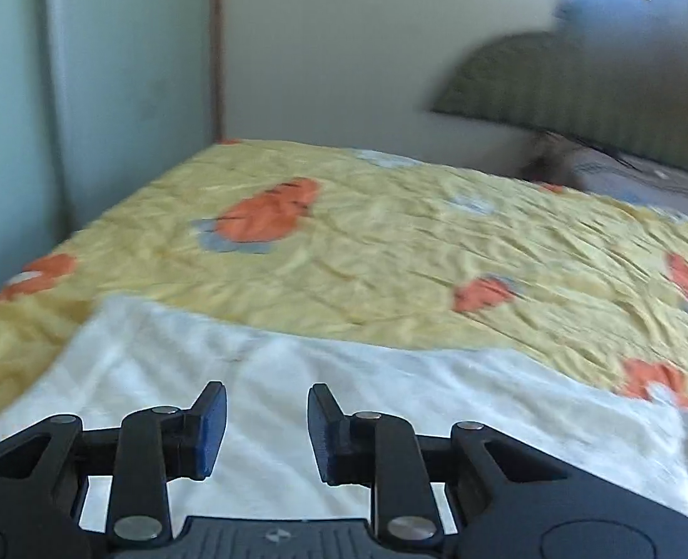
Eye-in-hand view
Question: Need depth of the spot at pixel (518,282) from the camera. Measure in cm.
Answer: 47.8 cm from the camera.

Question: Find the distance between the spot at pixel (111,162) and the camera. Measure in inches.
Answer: 39.3 in.

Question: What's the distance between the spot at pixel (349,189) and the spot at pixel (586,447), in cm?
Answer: Straight line: 46.7 cm.

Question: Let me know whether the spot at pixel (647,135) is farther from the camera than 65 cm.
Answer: Yes.

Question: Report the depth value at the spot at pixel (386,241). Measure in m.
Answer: It's roughly 0.525 m from the lens.

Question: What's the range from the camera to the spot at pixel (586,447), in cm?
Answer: Looks like 27.8 cm.

